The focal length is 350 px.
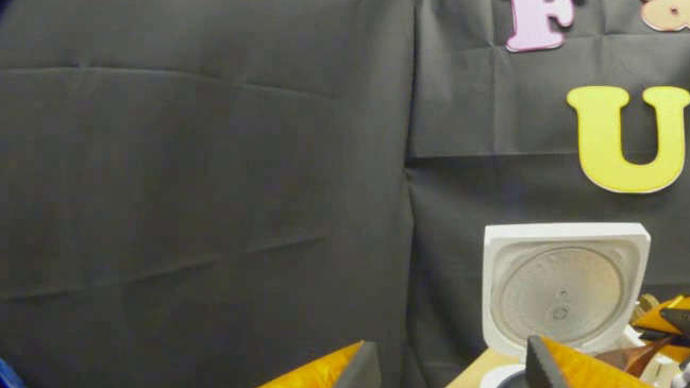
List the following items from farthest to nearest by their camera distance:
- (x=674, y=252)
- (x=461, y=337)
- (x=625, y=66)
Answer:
(x=461, y=337)
(x=625, y=66)
(x=674, y=252)

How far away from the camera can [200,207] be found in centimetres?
66.1

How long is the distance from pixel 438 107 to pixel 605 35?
2.035 ft

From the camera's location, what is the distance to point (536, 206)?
0.848 metres

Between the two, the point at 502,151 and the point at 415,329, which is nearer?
the point at 502,151

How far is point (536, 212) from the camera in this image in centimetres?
84.8

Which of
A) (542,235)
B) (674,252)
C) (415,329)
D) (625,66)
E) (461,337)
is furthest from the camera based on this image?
(415,329)

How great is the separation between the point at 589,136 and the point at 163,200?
1.044 meters

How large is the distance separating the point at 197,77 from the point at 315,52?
1.168 feet

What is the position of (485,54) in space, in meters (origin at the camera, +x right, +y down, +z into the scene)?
(0.432, -0.535, 0.969)

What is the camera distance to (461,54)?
1027 mm

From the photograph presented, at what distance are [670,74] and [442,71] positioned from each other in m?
0.750

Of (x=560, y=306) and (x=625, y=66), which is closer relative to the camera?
(x=560, y=306)

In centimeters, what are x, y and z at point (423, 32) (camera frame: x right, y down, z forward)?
(25.5, -70.2, 113.8)

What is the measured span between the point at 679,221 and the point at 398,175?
2.889 ft

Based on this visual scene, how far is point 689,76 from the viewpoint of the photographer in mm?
507

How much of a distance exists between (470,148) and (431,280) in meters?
0.510

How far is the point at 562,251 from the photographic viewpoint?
1.297 feet

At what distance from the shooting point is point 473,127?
3.229ft

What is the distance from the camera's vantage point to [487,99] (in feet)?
3.144

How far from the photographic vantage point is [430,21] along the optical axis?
3.695 feet

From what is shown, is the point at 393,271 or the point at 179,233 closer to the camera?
the point at 179,233

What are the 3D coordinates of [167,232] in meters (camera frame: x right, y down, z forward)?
(-0.361, 0.080, 0.607)
